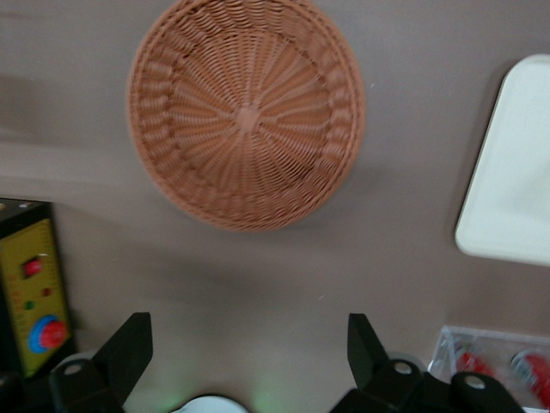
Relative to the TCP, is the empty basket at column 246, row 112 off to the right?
no
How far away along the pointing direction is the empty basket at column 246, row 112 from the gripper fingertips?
31.3 cm
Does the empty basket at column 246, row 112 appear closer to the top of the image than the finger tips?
yes
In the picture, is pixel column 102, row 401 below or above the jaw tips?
below
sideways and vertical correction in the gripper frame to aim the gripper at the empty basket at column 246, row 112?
2.8 cm left, then 13.6 cm up
